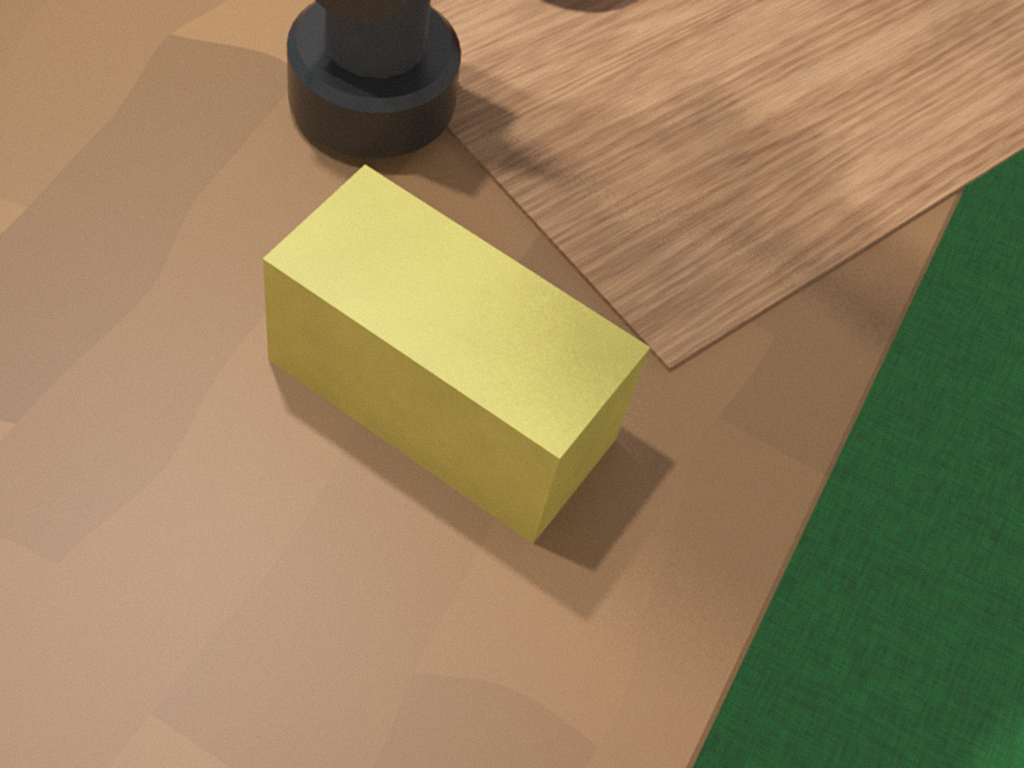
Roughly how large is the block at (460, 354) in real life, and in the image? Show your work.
Actual span ≈ 13.6 cm
Edge pixels: (289, 235), (603, 454)
Span in pixels = sqrt((603 - 289)^2 + (454 - 235)^2) = 383 px
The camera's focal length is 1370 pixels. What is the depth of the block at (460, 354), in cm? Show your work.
Depth = focal length * actual span / span in pixels = 1370 * 13.6 / 383 = 48.6 cm
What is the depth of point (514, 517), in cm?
48.5
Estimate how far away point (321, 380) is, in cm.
50.2
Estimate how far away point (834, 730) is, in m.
1.134
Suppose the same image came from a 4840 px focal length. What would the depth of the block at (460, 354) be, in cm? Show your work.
Depth = focal length * actual span / span in pixels = 4840 * 13.6 / 383 = 171.9 cm
